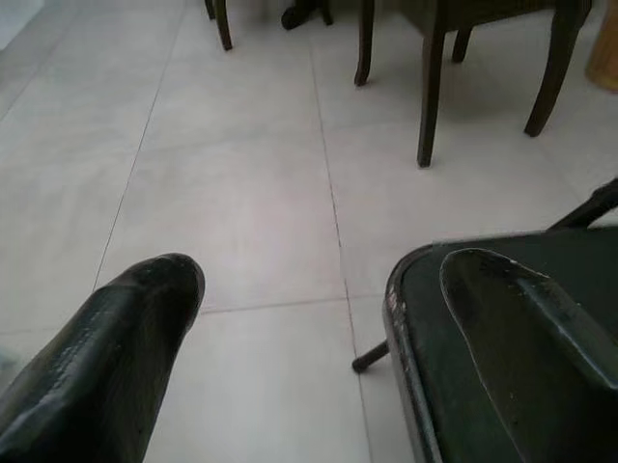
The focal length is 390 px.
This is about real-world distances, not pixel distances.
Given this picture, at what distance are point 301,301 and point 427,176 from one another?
440mm

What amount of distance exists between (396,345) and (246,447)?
0.48 metres

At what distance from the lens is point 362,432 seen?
0.66 m

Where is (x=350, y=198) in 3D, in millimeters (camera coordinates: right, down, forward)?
(96, -71, 945)

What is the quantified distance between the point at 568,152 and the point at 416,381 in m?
0.92

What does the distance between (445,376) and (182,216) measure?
801 mm

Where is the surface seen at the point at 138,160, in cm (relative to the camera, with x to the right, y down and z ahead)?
(-48.8, -19.1, 110.6)

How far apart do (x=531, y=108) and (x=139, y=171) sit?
3.594 ft

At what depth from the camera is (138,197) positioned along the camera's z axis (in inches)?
40.03

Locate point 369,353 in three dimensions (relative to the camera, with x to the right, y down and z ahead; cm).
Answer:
(10.2, 21.9, 67.9)

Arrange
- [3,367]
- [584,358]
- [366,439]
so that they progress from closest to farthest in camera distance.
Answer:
[584,358]
[366,439]
[3,367]

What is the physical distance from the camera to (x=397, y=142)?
1.04 m

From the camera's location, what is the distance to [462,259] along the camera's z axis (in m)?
0.10

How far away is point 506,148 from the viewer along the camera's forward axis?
988 millimetres

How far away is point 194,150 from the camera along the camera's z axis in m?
1.10

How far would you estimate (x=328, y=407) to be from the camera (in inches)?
27.14

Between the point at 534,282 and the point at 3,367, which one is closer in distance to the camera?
the point at 534,282

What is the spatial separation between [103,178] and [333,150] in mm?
637

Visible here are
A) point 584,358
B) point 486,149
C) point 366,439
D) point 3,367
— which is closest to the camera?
point 584,358

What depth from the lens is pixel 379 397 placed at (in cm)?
69.0

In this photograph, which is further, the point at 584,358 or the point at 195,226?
the point at 195,226

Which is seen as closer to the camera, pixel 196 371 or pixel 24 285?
pixel 196 371

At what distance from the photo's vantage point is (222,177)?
1029 millimetres
